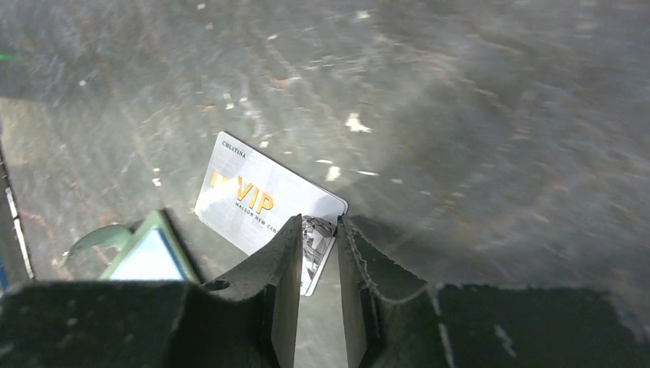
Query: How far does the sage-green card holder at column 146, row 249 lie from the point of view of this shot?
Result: Roughly 21.2 cm from the viewpoint.
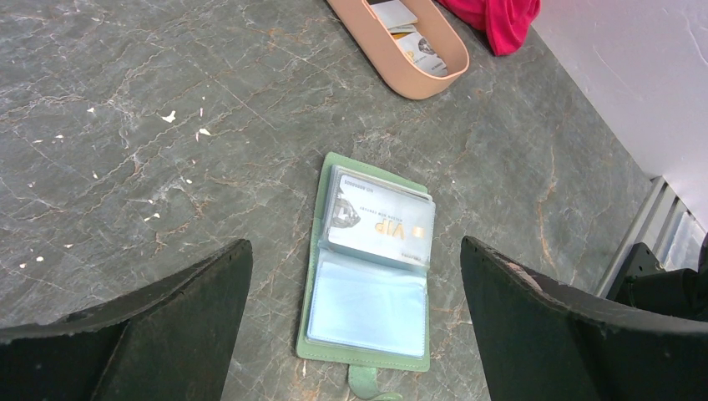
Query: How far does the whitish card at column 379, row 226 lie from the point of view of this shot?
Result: Roughly 28.4 cm from the viewpoint.
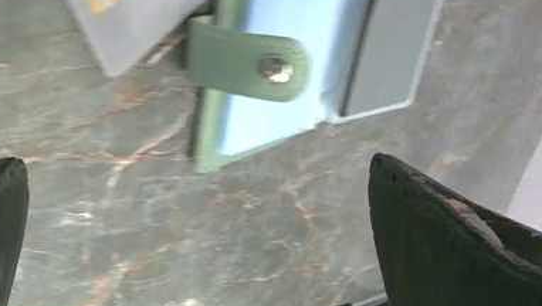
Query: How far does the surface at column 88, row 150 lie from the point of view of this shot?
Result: Roughly 20.1 cm from the viewpoint.
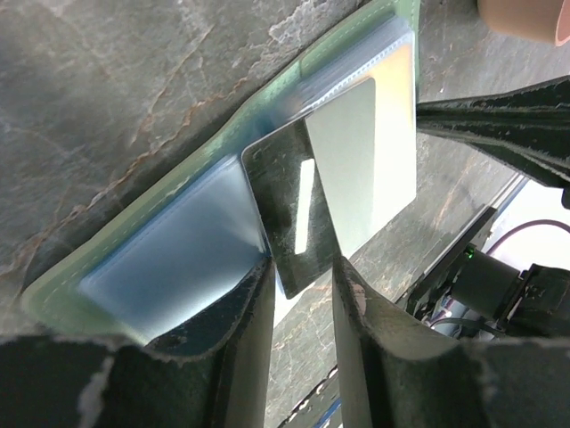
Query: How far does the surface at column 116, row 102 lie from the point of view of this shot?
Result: Roughly 9.1 cm from the viewpoint.
